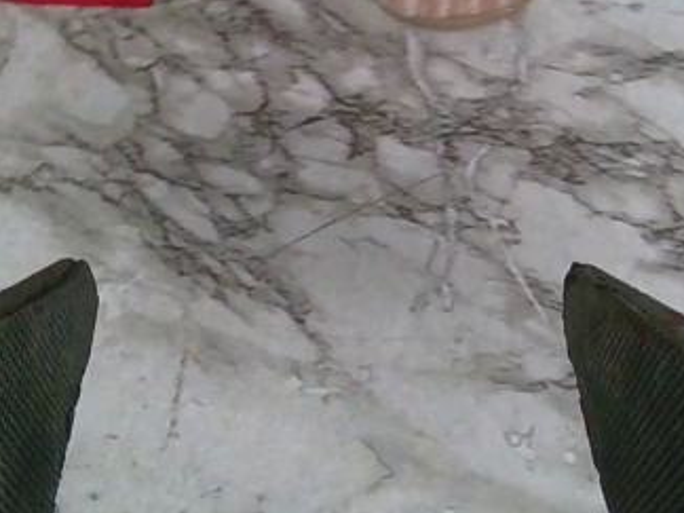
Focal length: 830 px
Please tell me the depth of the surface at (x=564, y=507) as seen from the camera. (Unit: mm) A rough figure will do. 291
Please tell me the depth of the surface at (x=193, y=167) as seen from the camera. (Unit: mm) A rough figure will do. 315
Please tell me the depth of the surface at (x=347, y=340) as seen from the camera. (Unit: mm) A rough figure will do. 300
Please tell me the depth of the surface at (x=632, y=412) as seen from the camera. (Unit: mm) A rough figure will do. 120
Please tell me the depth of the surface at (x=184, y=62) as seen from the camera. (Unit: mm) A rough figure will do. 332
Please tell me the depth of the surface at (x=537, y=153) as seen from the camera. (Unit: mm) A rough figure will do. 343
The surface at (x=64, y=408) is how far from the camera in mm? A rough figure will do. 136
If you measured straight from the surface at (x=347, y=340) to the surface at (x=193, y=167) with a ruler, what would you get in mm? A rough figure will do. 88
